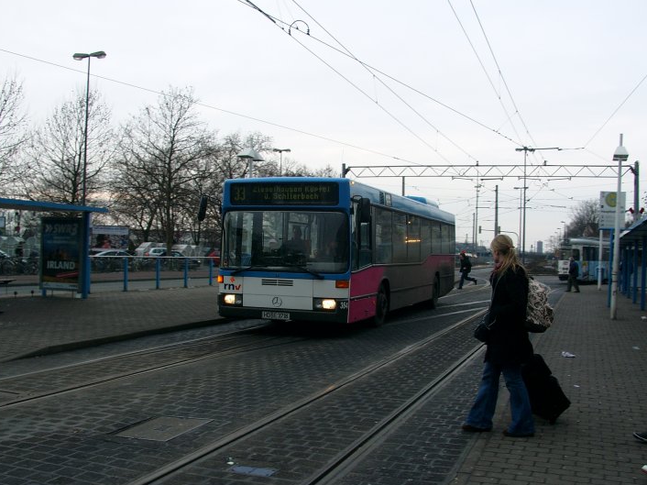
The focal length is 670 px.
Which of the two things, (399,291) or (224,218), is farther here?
(399,291)

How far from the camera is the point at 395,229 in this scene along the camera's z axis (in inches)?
608

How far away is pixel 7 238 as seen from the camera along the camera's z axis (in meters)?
23.5

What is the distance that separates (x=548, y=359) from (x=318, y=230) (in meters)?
4.62

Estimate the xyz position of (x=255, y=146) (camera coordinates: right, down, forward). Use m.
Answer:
(-5.52, -7.78, 54.24)

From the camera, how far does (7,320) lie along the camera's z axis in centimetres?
1314

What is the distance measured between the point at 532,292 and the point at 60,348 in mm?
7556

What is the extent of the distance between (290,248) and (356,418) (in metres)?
6.15

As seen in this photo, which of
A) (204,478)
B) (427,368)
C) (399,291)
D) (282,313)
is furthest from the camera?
(399,291)

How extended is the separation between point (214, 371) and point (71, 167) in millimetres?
32437

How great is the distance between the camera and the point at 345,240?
40.5ft

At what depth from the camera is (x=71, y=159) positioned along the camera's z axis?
3709cm

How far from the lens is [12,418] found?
6.32 metres

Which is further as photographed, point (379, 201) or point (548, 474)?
point (379, 201)

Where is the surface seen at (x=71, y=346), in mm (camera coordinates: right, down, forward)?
(-3993, 1638, 10633)

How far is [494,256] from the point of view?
577 cm

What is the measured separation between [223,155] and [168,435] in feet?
148

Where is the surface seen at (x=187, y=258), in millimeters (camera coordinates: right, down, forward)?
(-4954, 566, 24448)

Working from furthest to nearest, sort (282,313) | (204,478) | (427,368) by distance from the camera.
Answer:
(282,313) > (427,368) > (204,478)

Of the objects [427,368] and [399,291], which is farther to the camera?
[399,291]

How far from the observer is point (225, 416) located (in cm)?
659

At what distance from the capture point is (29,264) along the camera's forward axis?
20.3 m

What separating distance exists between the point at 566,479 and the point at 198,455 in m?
2.78
